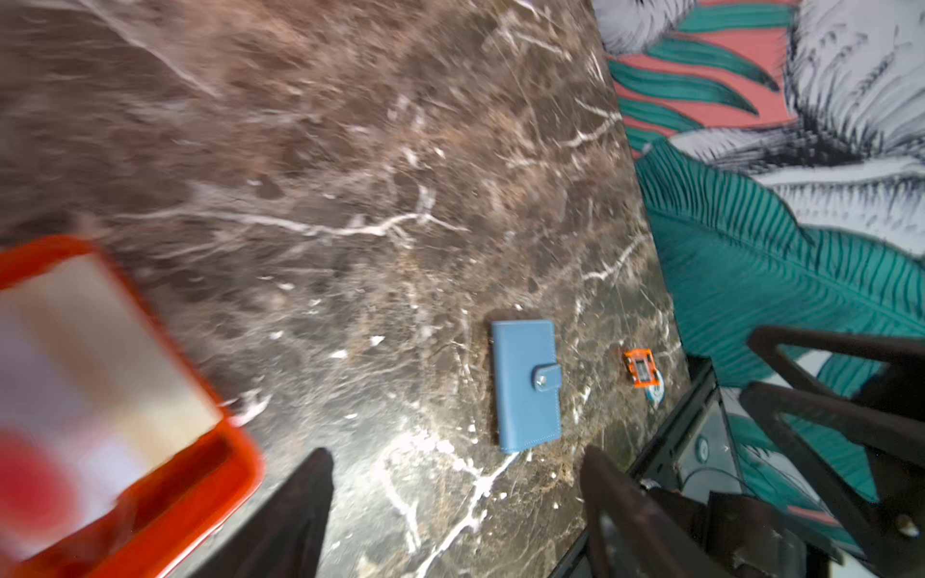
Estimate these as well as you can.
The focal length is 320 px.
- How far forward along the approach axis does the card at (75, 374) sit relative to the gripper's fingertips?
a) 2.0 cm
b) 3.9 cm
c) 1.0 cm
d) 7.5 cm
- b)
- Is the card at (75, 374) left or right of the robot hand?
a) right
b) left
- b)
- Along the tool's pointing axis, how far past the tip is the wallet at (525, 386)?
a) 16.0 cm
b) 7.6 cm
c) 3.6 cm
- a)
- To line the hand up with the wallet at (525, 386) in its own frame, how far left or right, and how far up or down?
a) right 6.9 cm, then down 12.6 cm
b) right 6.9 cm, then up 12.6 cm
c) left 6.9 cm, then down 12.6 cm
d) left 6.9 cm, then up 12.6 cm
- a)
